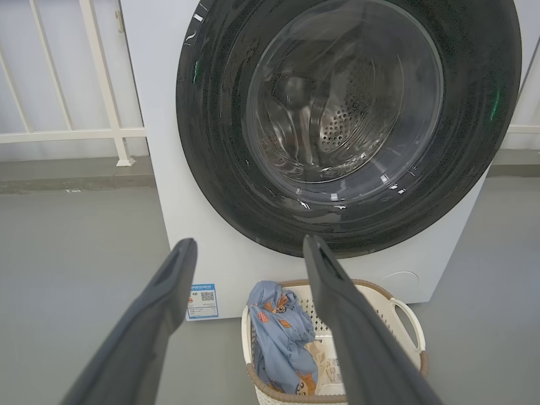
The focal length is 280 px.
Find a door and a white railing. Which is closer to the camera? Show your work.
Door: at (214, 141), depth ~ 39.0 cm
White railing: at (10, 135), depth ~ 102.8 cm
Compare the depths: 39.0 < 102.8
Closer to the camera: door
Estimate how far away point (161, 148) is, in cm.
40.1
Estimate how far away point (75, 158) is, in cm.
119.6
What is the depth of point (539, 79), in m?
1.197
